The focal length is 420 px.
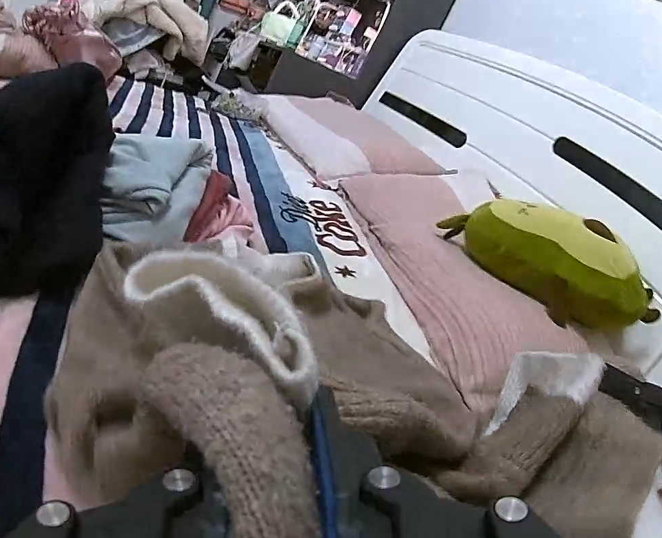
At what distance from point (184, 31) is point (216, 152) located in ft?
3.98

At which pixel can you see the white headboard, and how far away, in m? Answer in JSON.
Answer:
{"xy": [589, 129], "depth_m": 0.853}

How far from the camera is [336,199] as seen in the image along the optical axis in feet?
3.14

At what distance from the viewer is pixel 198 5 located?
233.2cm

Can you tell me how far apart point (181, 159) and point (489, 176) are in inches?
35.38

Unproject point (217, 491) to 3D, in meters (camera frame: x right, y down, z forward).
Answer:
(-0.023, 0.047, 0.078)

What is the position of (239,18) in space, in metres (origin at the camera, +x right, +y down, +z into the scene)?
(-0.614, -1.860, 2.642)

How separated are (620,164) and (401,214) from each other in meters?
0.55

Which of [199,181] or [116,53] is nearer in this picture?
[199,181]

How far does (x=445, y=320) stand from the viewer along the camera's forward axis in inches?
22.68

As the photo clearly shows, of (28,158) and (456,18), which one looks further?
(456,18)

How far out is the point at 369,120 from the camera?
1.39 meters

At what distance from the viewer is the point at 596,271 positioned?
0.56 meters

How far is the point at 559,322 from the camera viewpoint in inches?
23.21

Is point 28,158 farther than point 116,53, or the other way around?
point 116,53

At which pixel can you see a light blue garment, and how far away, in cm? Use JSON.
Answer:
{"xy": [153, 170], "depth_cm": 39.4}

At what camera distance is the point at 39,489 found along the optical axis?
177 mm

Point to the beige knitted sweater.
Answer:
(391, 409)

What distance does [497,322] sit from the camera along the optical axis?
0.56 m

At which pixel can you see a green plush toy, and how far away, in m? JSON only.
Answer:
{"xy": [548, 260], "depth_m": 0.614}

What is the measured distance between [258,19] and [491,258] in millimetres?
2617
